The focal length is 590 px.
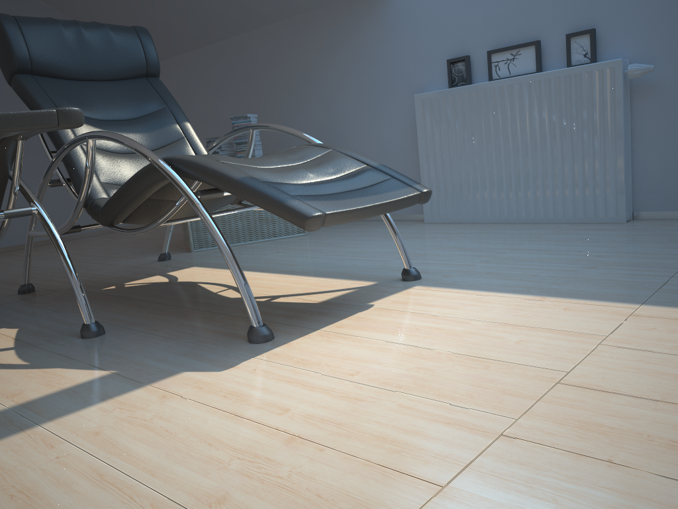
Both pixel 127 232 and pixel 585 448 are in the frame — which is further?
pixel 127 232

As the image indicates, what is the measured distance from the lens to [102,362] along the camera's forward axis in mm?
1634

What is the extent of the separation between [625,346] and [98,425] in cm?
117

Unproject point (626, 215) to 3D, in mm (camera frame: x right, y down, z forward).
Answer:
(1456, -196, 2971)

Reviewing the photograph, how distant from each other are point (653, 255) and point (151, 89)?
93.5 inches

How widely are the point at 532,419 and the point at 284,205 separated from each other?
0.87m

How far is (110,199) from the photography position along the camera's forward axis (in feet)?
7.15

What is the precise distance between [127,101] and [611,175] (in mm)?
2401

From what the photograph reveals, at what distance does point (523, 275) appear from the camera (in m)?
2.11

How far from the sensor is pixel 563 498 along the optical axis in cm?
82

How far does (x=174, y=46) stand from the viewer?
511 cm

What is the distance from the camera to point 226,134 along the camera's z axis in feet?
9.11

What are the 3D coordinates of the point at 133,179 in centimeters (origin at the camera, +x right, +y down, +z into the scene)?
(-71, -26, 203)

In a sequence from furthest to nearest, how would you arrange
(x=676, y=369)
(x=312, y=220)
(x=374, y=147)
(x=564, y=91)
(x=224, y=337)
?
(x=374, y=147)
(x=564, y=91)
(x=224, y=337)
(x=312, y=220)
(x=676, y=369)

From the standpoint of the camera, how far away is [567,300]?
5.72 ft

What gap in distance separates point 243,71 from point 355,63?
3.87 feet

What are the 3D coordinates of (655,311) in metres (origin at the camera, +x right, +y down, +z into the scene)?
(0.84, 0.15, 1.56)

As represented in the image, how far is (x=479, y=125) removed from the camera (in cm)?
336

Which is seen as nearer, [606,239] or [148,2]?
[606,239]

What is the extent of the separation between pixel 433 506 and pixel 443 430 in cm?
22

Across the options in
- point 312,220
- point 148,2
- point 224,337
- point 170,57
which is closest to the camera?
point 312,220

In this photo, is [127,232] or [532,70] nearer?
[127,232]

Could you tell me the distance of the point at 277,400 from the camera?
125 centimetres
